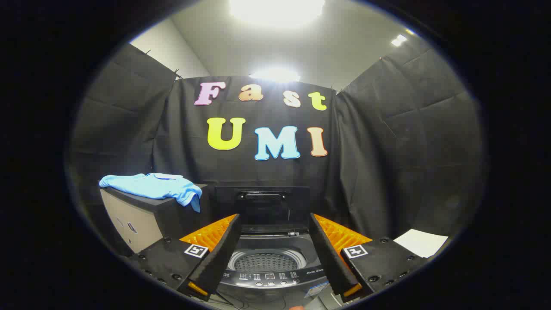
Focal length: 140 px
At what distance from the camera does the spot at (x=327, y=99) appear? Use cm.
127 centimetres.

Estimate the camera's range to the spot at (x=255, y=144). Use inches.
Roughly 43 inches.

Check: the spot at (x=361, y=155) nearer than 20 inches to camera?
no

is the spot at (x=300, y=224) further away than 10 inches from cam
yes

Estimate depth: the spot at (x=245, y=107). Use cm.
About 112 centimetres.

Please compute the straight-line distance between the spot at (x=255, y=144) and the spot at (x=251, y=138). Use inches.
Somewhere around 2 inches.

